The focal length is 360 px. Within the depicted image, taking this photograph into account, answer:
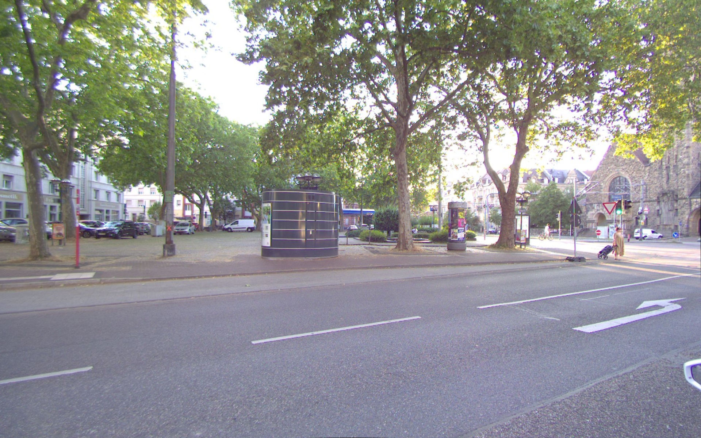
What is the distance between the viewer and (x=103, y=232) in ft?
93.4

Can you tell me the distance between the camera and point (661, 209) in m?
63.4

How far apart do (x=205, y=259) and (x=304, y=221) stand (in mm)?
4013

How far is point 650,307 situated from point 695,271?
7.83 metres

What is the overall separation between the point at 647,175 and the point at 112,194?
324 feet

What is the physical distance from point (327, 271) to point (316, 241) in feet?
9.73

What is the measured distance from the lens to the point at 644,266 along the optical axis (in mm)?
13828

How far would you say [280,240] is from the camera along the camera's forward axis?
1449 cm

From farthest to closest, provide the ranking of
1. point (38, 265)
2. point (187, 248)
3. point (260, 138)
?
point (260, 138), point (187, 248), point (38, 265)

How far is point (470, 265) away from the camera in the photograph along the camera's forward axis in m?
14.1

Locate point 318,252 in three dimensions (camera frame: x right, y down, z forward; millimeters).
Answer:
(-1426, 1220, 14949)

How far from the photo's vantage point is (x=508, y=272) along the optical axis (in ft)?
40.1

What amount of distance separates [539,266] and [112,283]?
14.5 metres

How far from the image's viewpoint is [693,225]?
199 ft

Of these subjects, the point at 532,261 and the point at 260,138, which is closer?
the point at 532,261

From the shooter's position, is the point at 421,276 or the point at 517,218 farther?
the point at 517,218

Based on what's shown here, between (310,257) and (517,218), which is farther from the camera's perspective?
(517,218)

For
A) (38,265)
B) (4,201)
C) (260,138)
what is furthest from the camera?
(4,201)

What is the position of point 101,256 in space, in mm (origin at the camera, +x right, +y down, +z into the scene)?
(-9601, 1293, 13728)

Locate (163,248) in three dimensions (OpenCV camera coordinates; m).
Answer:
(-7.88, 1.05, 14.93)

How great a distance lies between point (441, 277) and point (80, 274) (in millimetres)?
10310

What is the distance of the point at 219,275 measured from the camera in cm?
1116

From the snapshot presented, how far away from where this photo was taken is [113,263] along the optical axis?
39.1ft
